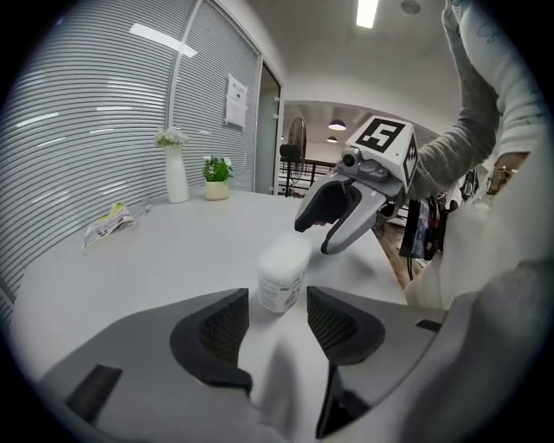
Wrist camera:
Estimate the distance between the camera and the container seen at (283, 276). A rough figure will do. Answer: 0.11m
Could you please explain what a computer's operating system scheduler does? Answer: It decides which programs or tasks get to use the processor and when.
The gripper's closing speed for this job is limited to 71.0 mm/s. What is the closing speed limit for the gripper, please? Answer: 71.0 mm/s
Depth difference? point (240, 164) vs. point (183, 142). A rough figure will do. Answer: 0.99m
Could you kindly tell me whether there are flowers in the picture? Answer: Yes, there are.
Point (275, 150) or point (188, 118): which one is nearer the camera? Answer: point (188, 118)
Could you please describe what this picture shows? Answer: A fisheye view shows gripper jaws around a small white container on a white table, with a second gripper bearing a black-and-white marker nearby and a vase and a potted plant farther back.
